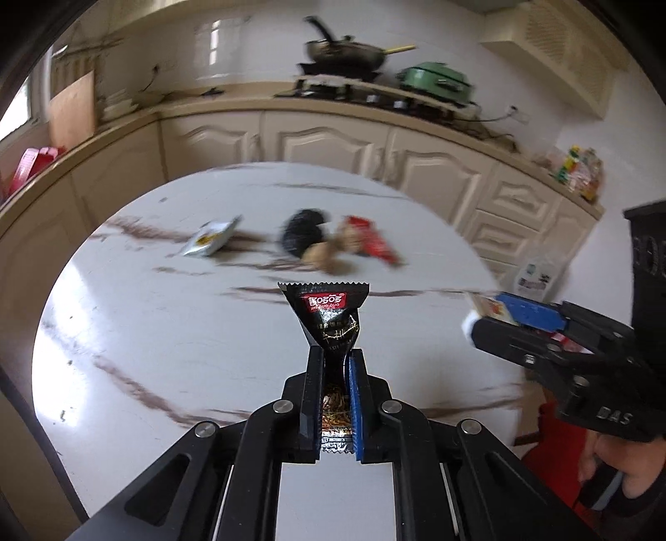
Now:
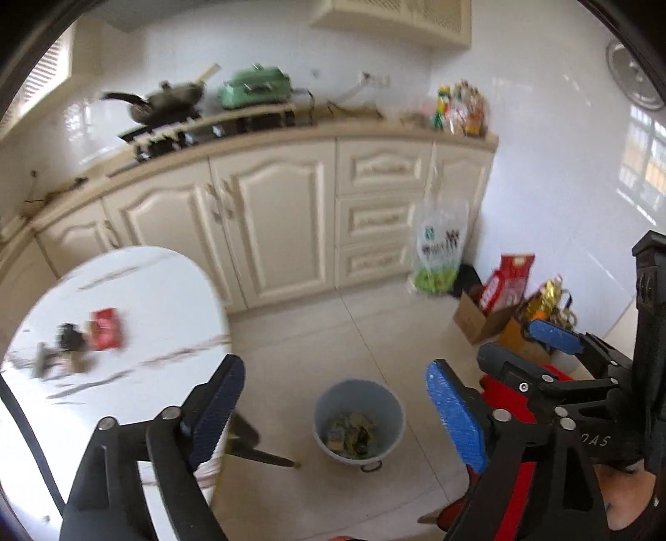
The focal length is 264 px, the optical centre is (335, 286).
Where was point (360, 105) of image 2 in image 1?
[501, 131]
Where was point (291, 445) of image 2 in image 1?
hidden
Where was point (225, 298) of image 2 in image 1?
hidden
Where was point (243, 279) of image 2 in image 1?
hidden
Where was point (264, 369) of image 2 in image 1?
hidden
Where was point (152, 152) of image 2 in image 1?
[328, 97]
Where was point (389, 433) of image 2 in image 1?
hidden
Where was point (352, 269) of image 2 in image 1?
hidden
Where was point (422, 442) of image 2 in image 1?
hidden
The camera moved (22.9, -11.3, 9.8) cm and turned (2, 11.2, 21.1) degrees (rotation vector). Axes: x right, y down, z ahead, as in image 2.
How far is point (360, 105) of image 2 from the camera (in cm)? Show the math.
Same point in image 1: (501, 131)
Lens distortion: too large to triangulate
Estimated depth ≈ 114.5 cm
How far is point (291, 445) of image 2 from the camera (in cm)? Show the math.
Same point in image 1: hidden, so can't triangulate
Estimated depth ≈ 79.1 cm
